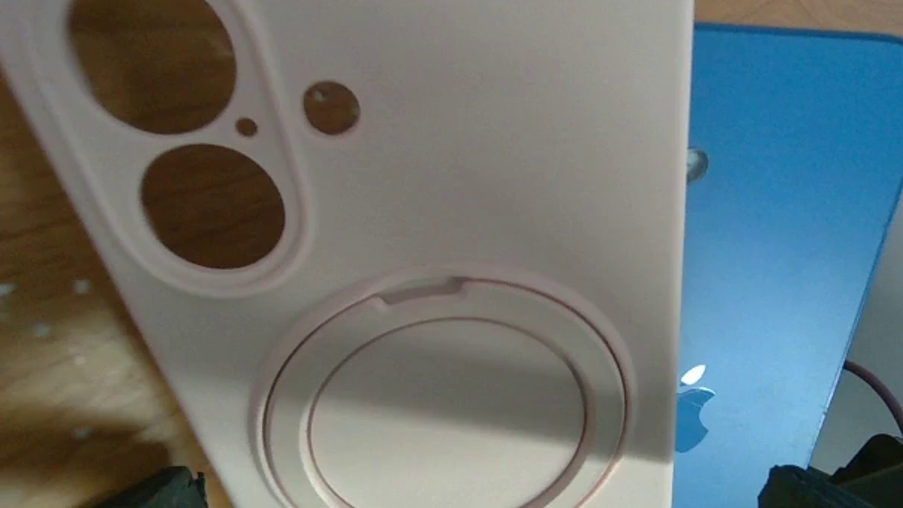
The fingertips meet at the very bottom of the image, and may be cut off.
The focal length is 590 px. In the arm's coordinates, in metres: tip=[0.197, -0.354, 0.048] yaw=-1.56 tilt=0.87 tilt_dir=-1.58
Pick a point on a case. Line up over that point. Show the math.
Case: pixel (447, 228)
Where the gripper would land: (474, 499)
Gap right in the picture ≈ -0.001 m
Gap up in the picture ≈ 0.047 m
Picture right, in the arm's axes = (cos(yaw), sin(yaw)) = (cos(-1.56), sin(-1.56)) = (0.011, -1.000)
Picture up, in the arm's axes = (-sin(yaw), cos(yaw)) = (1.000, 0.011)
Move = gap right * picture right + gap up * picture up = -0.001 * (0.011, -1.000) + 0.047 * (1.000, 0.011) = (0.047, 0.002) m
Goal = tip + move = (0.197, -0.354) + (0.047, 0.002) = (0.244, -0.352) m
Length of the move = sqrt(0.047^2 + 0.002^2) = 0.047 m
Lined up to begin with (within 0.02 m)? 0.047 >= 0.02, so no
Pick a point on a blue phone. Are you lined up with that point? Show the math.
Blue phone: pixel (790, 273)
Where the gripper would land: (474, 499)
Gap right in the picture ≈ 0.059 m
Gap up in the picture ≈ 0.028 m
Picture right, in the arm's axes = (cos(yaw), sin(yaw)) = (cos(-1.56), sin(-1.56)) = (0.011, -1.000)
Picture up, in the arm's axes = (-sin(yaw), cos(yaw)) = (1.000, 0.011)
Move = gap right * picture right + gap up * picture up = 0.059 * (0.011, -1.000) + 0.028 * (1.000, 0.011) = (0.029, -0.059) m
Goal = tip + move = (0.197, -0.354) + (0.029, -0.059) = (0.226, -0.413) m
Length of the move = sqrt(0.029^2 + (-0.059)^2) = 0.066 m
Lined up (within 0.02 m)? 0.066 >= 0.02, so no
